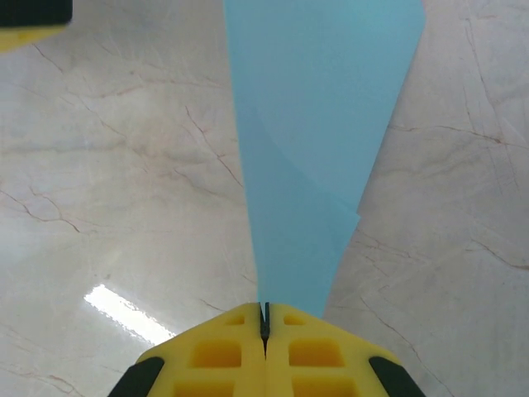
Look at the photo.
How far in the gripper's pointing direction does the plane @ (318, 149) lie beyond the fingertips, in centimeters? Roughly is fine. Around 8 centimeters
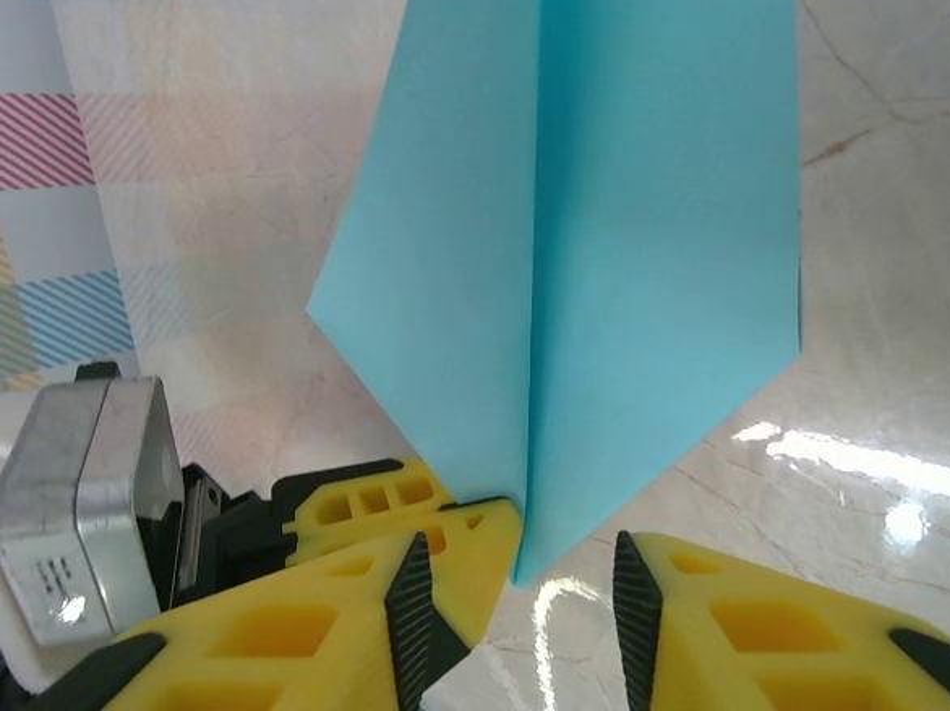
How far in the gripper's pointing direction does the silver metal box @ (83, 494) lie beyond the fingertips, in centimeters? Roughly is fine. Around 2 centimeters
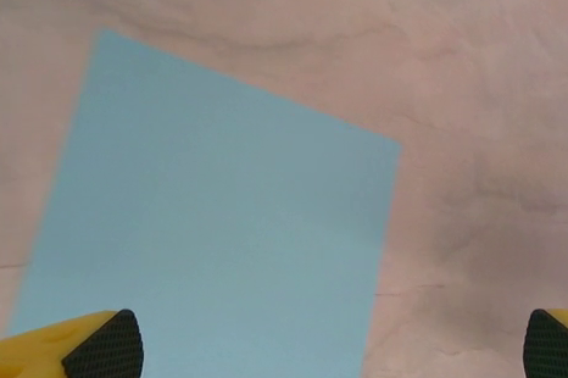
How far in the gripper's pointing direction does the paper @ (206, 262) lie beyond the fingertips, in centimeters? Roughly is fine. Around 13 centimeters
